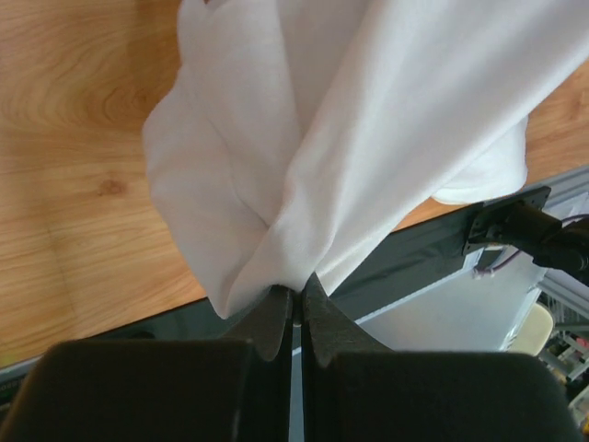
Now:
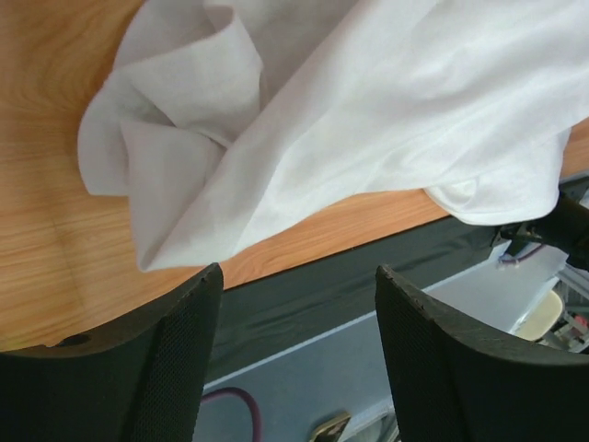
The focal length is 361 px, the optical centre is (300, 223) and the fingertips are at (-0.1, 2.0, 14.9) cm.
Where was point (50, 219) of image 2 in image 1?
[45, 226]
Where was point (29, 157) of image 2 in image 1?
[29, 170]
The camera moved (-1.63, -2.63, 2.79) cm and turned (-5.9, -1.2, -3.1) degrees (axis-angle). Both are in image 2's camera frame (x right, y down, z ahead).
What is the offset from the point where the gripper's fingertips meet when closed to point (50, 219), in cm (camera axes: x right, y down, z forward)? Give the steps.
Match in image 1: (45, 226)
Lens distortion: small
With the camera's turn undone = (45, 226) rotated by (5.9, 1.2, 3.1) degrees = (56, 175)
Disparity in y = 175 - 219 = -44 px
Pixels from centre = 175 - 223 = -48 px
Depth = (focal length * move down - pixels from centre * move ahead) / disparity = (361 * (-2.63) - (-48) * 2.79) / (-44) = (-949.43 - (-133.92)) / (-44) = -815.51 / (-44) = 18.5 cm
Right of the camera ≈ -13.1 cm
Down from the camera ≈ -0.2 cm
Offset = (right, down, depth) - fingertips = (-13.1, -0.2, 18.5) - (-0.1, 2.0, 14.9) = (-13.0, -2.2, 3.6) cm
Between the fingers? no
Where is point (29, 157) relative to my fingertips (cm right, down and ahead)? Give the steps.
Match in image 1: (29, 170)
Lens distortion: small
With the camera's turn undone = (29, 170) rotated by (5.9, 1.2, 3.1) degrees = (39, 118)
Disparity in y = 118 - 157 = -39 px
Pixels from centre = 118 - 223 = -105 px
Depth = (focal length * move down - pixels from centre * move ahead) / disparity = (361 * (-2.63) - (-105) * 2.79) / (-39) = (-949.43 - (-292.95)) / (-39) = -656.48 / (-39) = 16.8 cm
Right of the camera ≈ -12.8 cm
Down from the camera ≈ -3.1 cm
Offset = (right, down, depth) - fingertips = (-12.8, -3.1, 16.8) - (-0.1, 2.0, 14.9) = (-12.7, -5.1, 1.9) cm
Between the fingers? no
